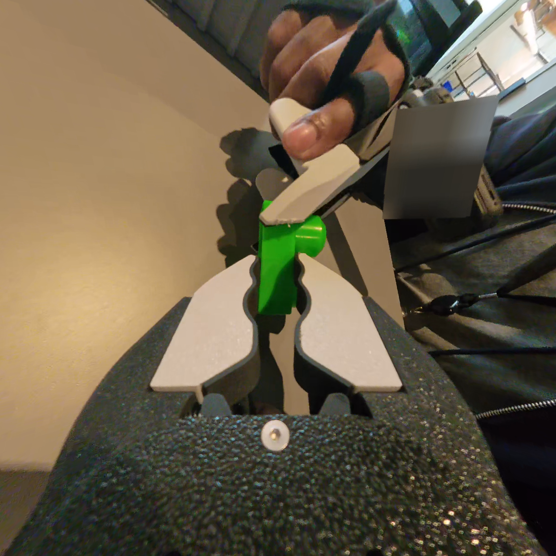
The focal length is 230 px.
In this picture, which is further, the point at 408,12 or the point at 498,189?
the point at 408,12

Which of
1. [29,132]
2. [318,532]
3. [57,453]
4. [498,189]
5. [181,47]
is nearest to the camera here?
[318,532]

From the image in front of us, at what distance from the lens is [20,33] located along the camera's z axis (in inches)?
5.19

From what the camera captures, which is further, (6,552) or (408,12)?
(408,12)

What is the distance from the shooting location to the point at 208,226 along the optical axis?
16.6 cm

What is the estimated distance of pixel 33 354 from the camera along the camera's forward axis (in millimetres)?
93

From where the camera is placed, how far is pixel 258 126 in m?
0.247

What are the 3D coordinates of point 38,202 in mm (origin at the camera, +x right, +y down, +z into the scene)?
(-114, -36, 111)

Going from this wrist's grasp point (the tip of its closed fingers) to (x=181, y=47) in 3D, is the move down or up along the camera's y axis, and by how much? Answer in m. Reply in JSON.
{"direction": "up", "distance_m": 0.198}

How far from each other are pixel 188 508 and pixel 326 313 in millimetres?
62

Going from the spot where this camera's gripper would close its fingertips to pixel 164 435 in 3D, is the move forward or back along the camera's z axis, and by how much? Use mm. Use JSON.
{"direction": "back", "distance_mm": 94}

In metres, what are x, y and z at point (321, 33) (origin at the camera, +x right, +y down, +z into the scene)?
(0.024, -0.135, 0.129)

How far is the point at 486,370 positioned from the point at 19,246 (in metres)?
0.385

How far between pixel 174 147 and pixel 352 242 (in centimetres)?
20.9

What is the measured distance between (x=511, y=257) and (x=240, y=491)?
351 mm

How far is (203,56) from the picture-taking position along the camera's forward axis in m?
0.228

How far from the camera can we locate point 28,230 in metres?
0.105

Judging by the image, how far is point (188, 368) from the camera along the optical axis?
67 mm

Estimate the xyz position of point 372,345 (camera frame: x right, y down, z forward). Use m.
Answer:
(0.030, 0.021, 0.073)

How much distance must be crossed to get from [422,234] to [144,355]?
397mm

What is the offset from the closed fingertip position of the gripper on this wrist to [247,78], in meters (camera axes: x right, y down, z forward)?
(-0.034, -0.217, 0.123)

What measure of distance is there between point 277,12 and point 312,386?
0.330m

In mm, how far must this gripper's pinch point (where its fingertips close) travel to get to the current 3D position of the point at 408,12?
1221

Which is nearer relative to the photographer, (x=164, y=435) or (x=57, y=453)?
(x=164, y=435)

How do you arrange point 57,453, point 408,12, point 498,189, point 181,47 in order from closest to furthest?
1. point 57,453
2. point 181,47
3. point 498,189
4. point 408,12

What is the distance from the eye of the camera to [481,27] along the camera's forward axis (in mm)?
2005

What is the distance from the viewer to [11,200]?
0.105 meters
